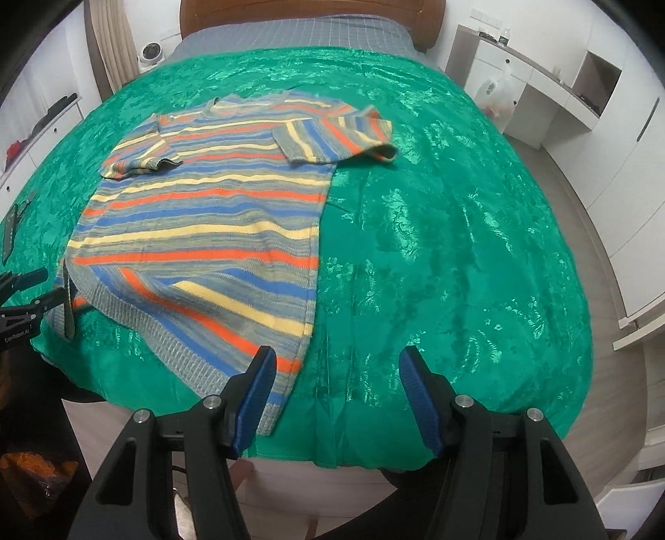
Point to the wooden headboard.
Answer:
[307, 8]

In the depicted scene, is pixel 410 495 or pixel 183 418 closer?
pixel 183 418

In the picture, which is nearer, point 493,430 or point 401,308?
point 493,430

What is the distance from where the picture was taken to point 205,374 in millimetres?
186

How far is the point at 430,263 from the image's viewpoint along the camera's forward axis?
0.241 metres

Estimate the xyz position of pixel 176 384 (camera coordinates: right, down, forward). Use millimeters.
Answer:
(-142, 87, 186)

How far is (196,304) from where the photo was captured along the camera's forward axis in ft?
0.645

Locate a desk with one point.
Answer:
[552, 92]

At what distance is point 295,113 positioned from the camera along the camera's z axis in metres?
0.355

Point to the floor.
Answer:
(648, 374)

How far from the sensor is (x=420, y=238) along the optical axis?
254mm

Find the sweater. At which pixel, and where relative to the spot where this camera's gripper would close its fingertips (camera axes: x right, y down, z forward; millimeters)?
(207,231), offset (-128, -91, 101)

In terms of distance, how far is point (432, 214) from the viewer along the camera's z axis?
273mm

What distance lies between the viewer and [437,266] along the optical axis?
0.241 meters

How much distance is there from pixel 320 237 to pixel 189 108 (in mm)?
482

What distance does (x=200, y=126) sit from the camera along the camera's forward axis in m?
0.340

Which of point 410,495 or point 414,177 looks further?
point 414,177

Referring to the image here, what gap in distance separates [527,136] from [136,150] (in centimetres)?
282.5

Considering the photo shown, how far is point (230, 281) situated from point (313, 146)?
8.30 inches

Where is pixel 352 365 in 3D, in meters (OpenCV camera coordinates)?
(0.013, 0.062, 0.195)

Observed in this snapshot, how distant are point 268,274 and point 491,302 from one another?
217mm
